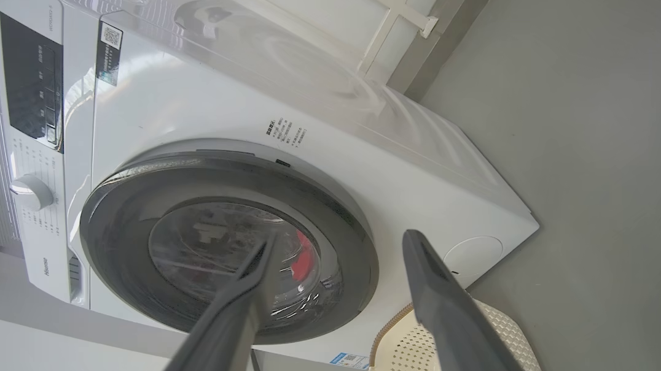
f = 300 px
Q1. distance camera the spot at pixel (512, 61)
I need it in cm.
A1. 77.6 cm

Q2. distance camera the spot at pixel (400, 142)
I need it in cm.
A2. 47.0 cm

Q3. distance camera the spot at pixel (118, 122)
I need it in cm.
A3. 38.4 cm

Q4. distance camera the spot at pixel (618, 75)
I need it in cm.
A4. 50.6 cm

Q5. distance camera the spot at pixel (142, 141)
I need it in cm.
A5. 39.8 cm

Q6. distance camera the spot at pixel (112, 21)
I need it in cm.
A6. 32.5 cm

